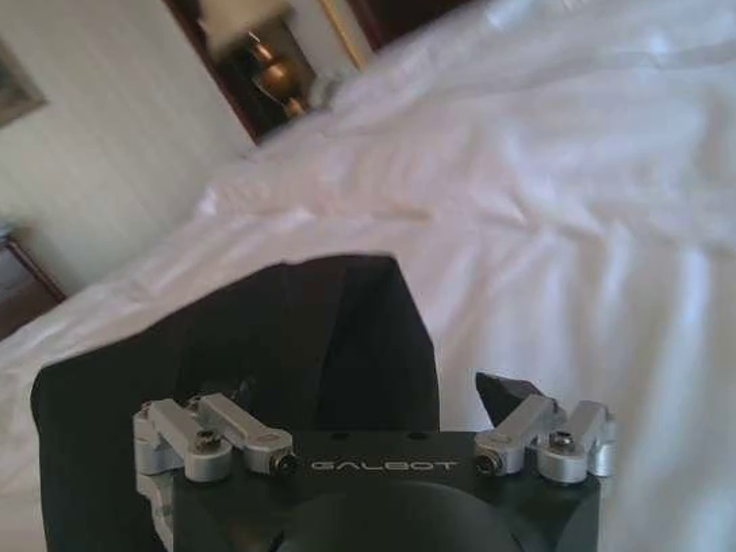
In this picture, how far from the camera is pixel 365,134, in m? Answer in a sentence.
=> It's roughly 0.87 m from the lens.
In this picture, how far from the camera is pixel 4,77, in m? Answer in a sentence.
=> It's roughly 2.87 m from the lens.
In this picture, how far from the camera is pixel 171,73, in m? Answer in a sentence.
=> It's roughly 3.36 m from the lens.
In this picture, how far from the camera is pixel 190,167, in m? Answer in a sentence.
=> It's roughly 3.48 m from the lens.
